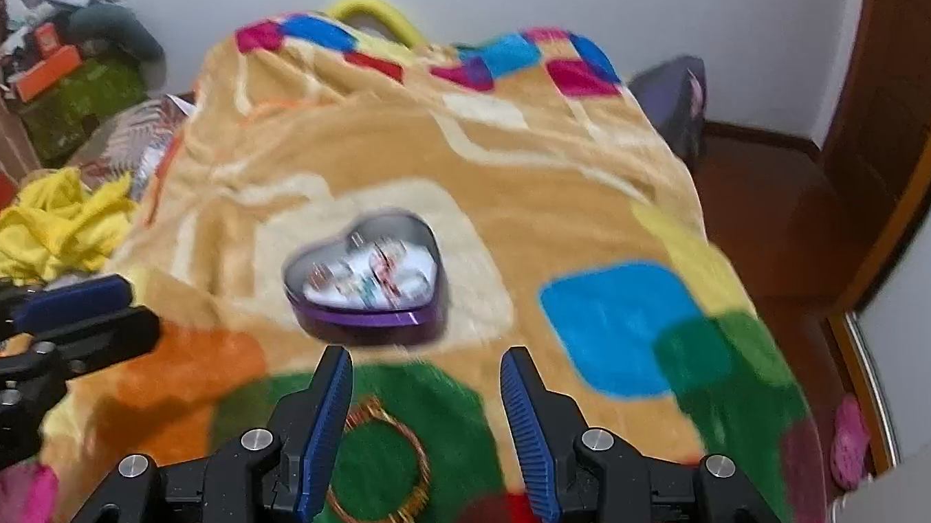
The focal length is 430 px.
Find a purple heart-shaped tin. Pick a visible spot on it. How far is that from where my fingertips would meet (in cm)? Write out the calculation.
Where the fingertips would meet: at (424, 372), depth ≈ 12.9 cm
Purple heart-shaped tin: at (365, 318), depth ≈ 22.5 cm
Forward = object depth − fingertip depth = 22.5 − 12.9 = 9.6 cm
Right of the fingertips ≈ -3.1 cm
Down from the fingertips ≈ -0.2 cm
Straight-line distance = √(forward² + right² + down²) = √(9.6² + (-3.1)² + (-0.2)²) = 10.1 cm
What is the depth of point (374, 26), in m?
1.334
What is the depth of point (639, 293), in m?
0.246
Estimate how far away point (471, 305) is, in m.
0.258
